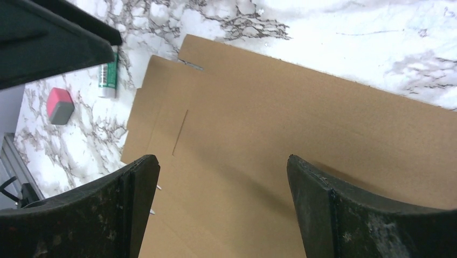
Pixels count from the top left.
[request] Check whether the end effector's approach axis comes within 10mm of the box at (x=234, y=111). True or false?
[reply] False.
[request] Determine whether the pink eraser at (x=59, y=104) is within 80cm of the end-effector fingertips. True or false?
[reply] True.
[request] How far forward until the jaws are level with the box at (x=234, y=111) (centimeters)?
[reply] 6.1
